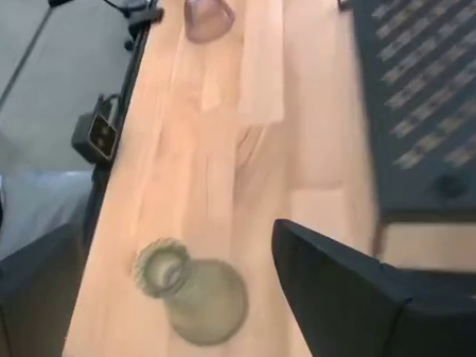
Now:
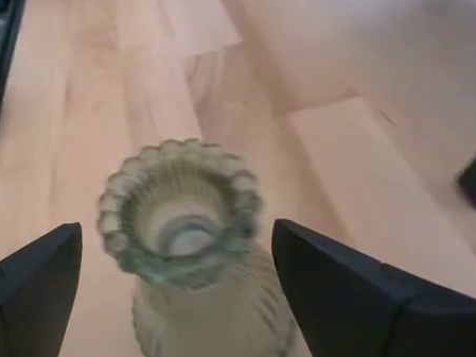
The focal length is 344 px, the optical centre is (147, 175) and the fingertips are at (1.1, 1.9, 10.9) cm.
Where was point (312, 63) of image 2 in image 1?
[325, 151]
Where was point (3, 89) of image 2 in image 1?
[121, 130]
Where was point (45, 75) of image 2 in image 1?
[148, 121]
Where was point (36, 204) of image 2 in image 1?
[130, 220]
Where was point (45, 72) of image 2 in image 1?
[148, 118]
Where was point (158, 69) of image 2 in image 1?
[221, 133]
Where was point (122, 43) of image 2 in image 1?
[203, 103]
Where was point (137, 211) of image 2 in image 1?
[152, 265]
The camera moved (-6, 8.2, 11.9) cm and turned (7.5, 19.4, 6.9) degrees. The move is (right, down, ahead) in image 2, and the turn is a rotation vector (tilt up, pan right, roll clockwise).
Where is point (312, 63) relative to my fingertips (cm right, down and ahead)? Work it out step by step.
Same point in image 1: (325, 151)
Lens distortion: small
Without the rotation = (325, 151) rotated by (-7.5, -19.4, -6.9) degrees = (194, 184)
Disparity in y = 184 - 63 = 121 px
Pixels from centre = 184 - 175 = 9 px
Depth = (focal length × move down - pixels from centre × move ahead) / disparity = (344 × 8.2 - 9 × 11.9) / 121 = (2820.8 - 107.1) / 121 = 2713.7 / 121 = 22.4 cm
Right of the camera = (x - centre x) × depth / focal length = (312 - 147) × 22.4 / 344 = 10.7 cm
Down from the camera = (y - centre y) × depth / focal length = (63 - 175) × 22.4 / 344 = -7.3 cm
Offset = (right, down, depth) - fingertips = (10.7, -7.3, 22.4) - (1.1, 1.9, 10.9) = (9.6, -9.2, 11.5) cm
Between the fingers? no
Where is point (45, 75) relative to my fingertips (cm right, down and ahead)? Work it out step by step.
Same point in image 1: (148, 121)
Lens distortion: small
Without the rotation = (148, 121) rotated by (-7.5, -19.4, -6.9) degrees = (24, 172)
Disparity in y = 172 - 75 = 97 px
Pixels from centre = 172 - 175 = -3 px
Depth = (focal length × move down - pixels from centre × move ahead) / disparity = (344 × 8.2 - (-3) × 11.9) / 97 = (2820.8 - (-35.7)) / 97 = 2856.5 / 97 = 29.4 cm
Right of the camera ≈ -8.9 cm
Down from the camera ≈ -8.6 cm
Offset = (right, down, depth) - fingertips = (-8.9, -8.6, 29.4) - (1.1, 1.9, 10.9) = (-10.0, -10.5, 18.5) cm
Between the fingers? no
